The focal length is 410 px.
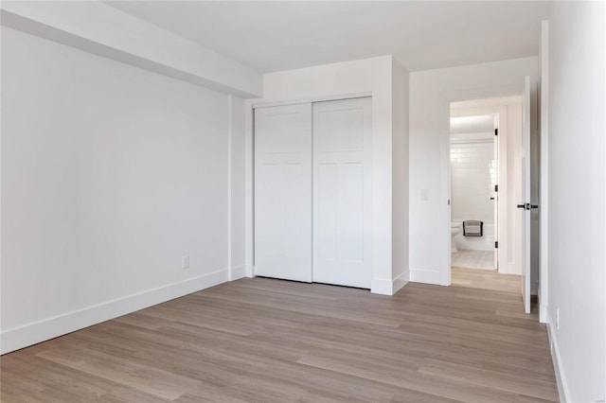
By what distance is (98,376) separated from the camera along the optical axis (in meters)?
2.38

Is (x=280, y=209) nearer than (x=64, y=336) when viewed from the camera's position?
No

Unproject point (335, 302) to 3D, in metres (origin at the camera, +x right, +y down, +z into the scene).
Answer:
(0.32, 0.97, 3.92)

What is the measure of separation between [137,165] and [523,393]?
330cm

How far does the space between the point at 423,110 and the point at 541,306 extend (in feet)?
7.95

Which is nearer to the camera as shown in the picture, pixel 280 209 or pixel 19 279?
pixel 19 279

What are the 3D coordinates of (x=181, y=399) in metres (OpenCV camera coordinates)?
(-0.63, 1.03, 2.11)

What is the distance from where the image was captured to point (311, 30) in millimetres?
3500

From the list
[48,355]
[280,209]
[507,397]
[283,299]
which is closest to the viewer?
[507,397]

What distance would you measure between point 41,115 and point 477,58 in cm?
399

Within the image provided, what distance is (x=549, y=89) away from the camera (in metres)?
3.02

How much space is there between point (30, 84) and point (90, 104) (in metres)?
0.45

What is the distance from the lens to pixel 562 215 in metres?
2.12

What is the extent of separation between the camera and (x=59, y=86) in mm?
2984

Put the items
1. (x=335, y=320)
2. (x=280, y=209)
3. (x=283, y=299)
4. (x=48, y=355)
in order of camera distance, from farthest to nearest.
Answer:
1. (x=280, y=209)
2. (x=283, y=299)
3. (x=335, y=320)
4. (x=48, y=355)

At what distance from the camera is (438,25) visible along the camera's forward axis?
336cm

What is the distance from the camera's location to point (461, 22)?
10.8 feet

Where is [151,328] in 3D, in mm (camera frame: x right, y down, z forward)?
(-1186, 994, 3162)

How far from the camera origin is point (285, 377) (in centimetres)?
235

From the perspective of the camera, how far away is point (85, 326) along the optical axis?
3158 millimetres

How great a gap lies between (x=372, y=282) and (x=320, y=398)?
2251 millimetres

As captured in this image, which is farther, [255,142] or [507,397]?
[255,142]

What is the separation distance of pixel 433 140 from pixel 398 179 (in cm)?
70
